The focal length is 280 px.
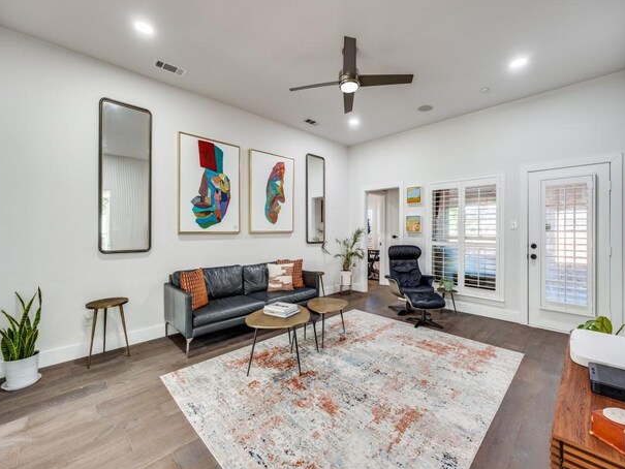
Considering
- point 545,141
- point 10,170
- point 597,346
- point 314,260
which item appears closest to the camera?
point 597,346

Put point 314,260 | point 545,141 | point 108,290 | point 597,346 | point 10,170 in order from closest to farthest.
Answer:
point 597,346
point 10,170
point 108,290
point 545,141
point 314,260

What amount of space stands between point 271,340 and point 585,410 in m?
2.85

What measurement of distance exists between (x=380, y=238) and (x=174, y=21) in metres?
6.10

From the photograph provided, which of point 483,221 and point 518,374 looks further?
point 483,221

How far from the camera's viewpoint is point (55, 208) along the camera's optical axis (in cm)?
285

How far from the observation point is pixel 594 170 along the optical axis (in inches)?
135

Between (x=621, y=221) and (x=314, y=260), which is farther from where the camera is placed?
(x=314, y=260)

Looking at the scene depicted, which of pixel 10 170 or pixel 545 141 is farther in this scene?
pixel 545 141

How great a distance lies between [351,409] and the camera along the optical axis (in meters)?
2.14

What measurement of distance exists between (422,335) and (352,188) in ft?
11.7

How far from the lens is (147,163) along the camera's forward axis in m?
3.42

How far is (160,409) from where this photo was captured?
2.18m

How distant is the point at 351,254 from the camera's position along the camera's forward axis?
19.4 ft

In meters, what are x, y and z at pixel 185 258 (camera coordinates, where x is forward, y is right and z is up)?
(3.78, -1.72, -0.33)

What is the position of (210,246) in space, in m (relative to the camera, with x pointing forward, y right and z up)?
(4.03, -1.47, -0.17)

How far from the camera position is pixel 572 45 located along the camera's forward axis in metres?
2.82

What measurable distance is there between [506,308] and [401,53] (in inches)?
151

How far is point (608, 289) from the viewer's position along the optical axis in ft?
11.0

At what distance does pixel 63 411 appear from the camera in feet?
7.12

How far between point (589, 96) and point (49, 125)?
245 inches

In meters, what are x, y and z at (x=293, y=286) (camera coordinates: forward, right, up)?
(4.38, -0.29, -0.81)

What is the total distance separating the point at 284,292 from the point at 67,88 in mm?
3423
